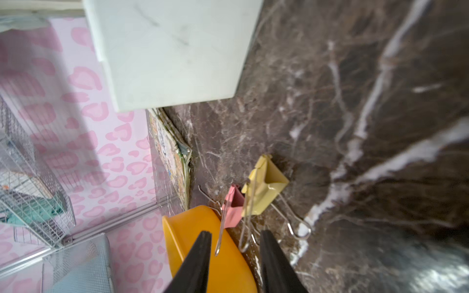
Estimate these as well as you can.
How far are the gripper fingertips from the yellow clip at (272, 181)?
~4.4 cm
